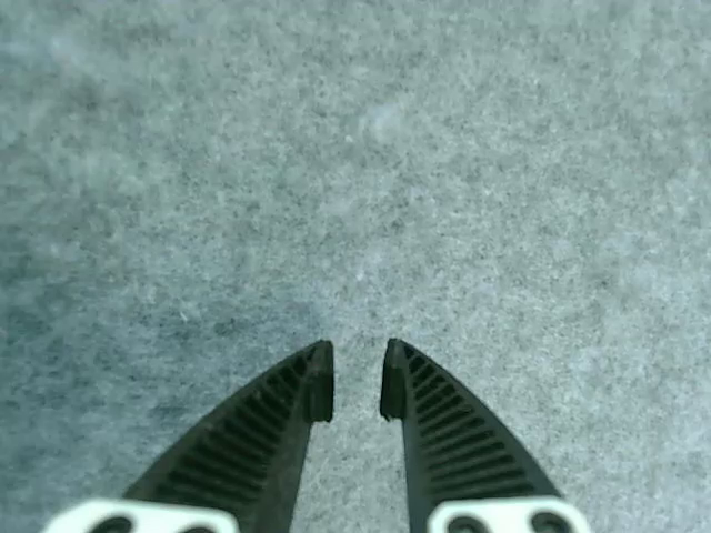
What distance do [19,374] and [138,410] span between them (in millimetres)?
32

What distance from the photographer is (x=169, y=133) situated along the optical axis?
0.495ft

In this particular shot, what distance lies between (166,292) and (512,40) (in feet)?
0.497

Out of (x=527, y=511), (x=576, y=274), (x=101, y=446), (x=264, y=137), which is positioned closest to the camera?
(x=527, y=511)

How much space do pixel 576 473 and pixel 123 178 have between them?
17.5 cm

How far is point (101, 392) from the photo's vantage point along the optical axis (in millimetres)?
139

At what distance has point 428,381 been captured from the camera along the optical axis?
4.31 inches

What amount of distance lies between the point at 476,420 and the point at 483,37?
5.68 inches

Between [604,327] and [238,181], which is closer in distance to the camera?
[238,181]

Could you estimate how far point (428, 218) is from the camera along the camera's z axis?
0.171 meters

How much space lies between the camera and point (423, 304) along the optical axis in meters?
0.167

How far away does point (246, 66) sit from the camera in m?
0.159

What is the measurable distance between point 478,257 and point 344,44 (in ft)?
0.278

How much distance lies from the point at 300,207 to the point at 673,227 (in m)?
0.149

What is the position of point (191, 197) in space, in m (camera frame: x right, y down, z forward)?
(-0.048, -0.018, 0.151)

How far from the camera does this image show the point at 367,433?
156 mm

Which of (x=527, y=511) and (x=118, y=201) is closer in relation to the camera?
(x=527, y=511)

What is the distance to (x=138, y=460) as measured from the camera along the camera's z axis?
0.139 metres

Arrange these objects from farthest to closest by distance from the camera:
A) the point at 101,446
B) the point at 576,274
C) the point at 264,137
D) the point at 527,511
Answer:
the point at 576,274 → the point at 264,137 → the point at 101,446 → the point at 527,511

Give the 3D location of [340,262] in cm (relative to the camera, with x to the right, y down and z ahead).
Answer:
(-0.4, 0.2, 16.1)

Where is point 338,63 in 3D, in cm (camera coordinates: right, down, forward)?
(-0.5, -6.4, 16.8)

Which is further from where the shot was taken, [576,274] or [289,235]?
[576,274]

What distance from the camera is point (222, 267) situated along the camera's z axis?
0.495ft
